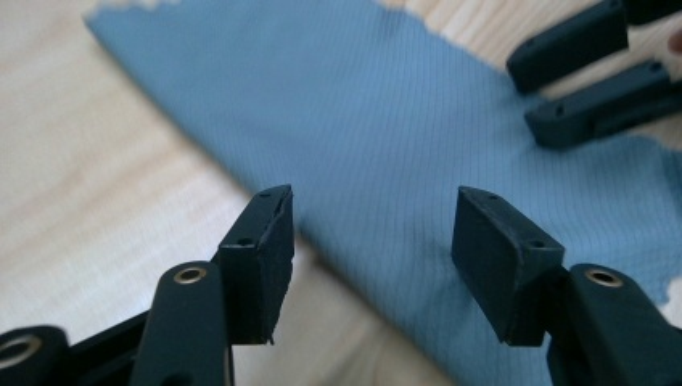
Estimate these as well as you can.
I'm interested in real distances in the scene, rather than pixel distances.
range point (15, 131) to point (303, 370) - 150mm.
point (438, 224) or point (15, 131) farther away - Point (15, 131).
depth to point (137, 29) - 170mm.
